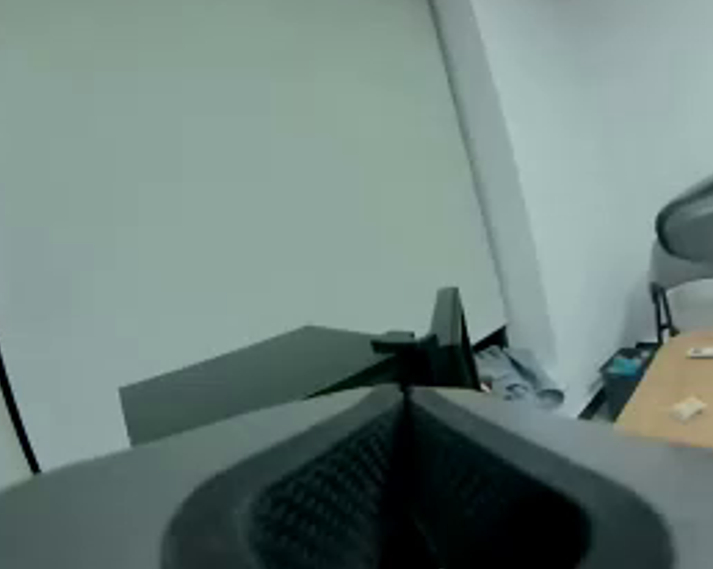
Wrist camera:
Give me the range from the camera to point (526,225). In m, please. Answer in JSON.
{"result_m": 1.670}

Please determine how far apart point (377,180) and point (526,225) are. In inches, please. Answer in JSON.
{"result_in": 27.3}

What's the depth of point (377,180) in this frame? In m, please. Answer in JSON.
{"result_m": 1.461}

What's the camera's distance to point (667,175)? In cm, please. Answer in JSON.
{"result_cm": 188.7}

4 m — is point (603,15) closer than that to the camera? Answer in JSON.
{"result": true}

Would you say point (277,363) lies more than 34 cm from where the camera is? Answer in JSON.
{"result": true}

